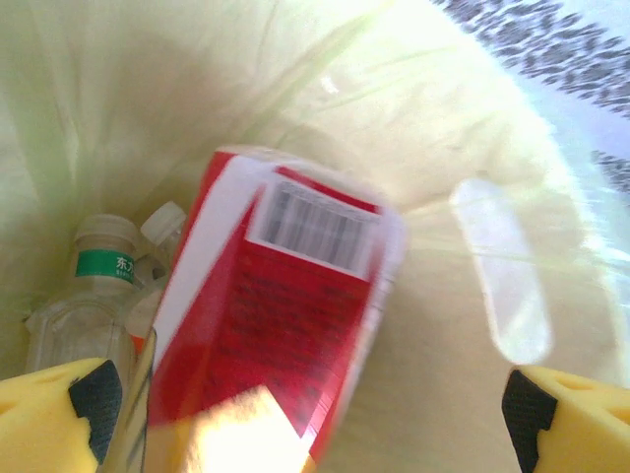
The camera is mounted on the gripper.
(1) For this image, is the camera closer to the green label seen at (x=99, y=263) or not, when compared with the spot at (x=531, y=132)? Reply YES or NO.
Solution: NO.
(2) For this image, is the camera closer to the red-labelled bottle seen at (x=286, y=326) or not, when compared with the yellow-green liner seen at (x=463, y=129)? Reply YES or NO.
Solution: YES.
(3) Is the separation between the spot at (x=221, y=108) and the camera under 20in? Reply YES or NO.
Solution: YES.
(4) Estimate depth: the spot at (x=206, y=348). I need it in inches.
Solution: Its depth is about 4in.
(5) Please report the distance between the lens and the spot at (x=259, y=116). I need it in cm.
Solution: 20cm from the camera.
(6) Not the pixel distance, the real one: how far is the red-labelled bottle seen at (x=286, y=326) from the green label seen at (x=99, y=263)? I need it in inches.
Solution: The distance is about 8in.
